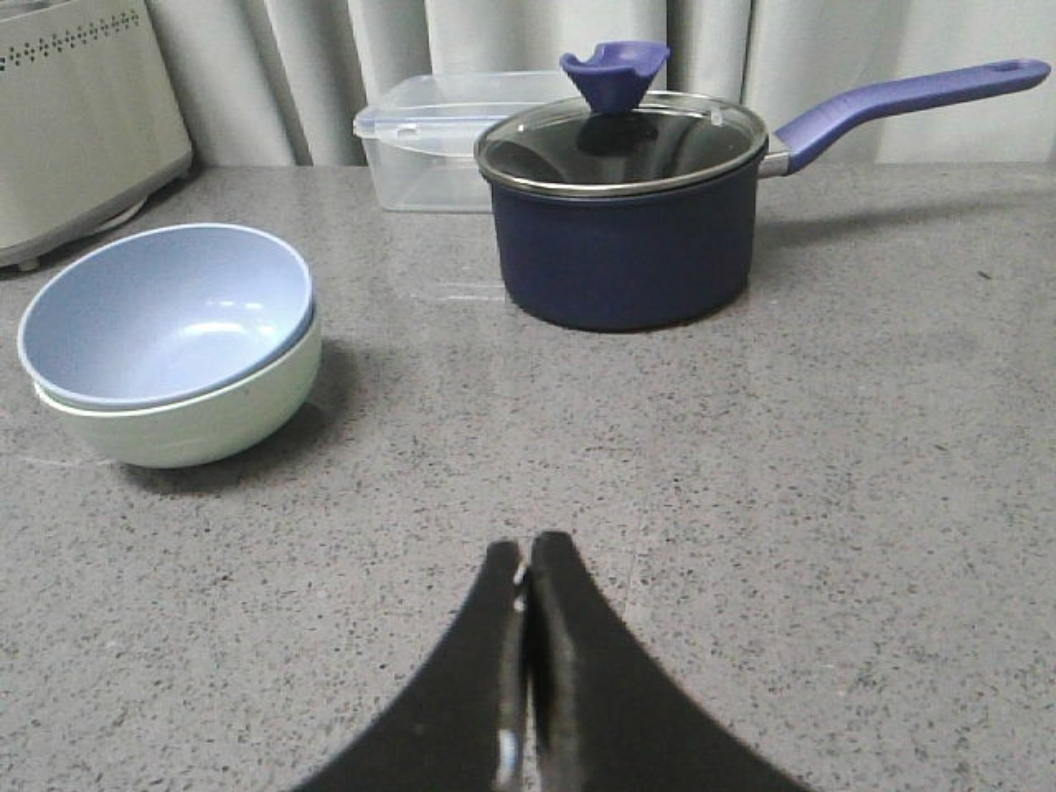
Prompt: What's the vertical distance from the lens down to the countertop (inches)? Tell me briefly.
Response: It's 9.7 inches up.

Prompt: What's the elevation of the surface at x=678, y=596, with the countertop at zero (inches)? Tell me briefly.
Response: It's 0.0 inches up.

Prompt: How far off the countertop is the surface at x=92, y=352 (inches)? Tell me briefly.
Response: It's 1.9 inches up.

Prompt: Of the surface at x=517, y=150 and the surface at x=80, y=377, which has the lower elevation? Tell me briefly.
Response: The surface at x=80, y=377 is lower.

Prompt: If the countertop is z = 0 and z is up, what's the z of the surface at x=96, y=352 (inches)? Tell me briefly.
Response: It's 1.9 inches up.

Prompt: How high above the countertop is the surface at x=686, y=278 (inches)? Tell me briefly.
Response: Its height is 1.2 inches.

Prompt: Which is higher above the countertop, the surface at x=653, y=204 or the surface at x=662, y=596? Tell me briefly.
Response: It's the surface at x=653, y=204.

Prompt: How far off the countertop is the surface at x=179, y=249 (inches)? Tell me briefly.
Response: Its height is 3.0 inches.

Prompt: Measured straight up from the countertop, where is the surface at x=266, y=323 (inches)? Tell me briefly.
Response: Its height is 1.6 inches.

